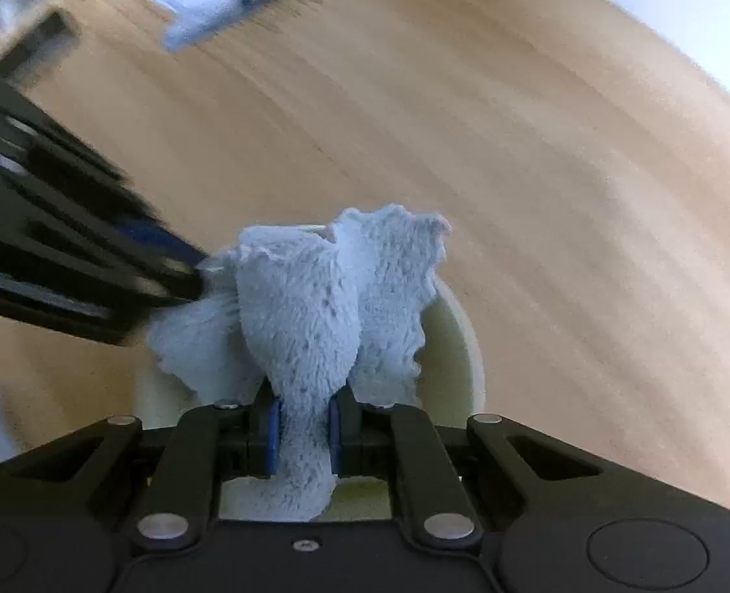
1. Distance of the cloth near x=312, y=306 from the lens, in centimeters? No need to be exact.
11 cm.
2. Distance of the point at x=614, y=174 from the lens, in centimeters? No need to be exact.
24 cm.
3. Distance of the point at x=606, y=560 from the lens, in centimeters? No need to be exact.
5 cm.
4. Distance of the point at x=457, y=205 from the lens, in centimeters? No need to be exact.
24 cm.
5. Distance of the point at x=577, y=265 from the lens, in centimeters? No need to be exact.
23 cm.
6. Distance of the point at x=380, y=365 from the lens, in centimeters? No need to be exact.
13 cm.
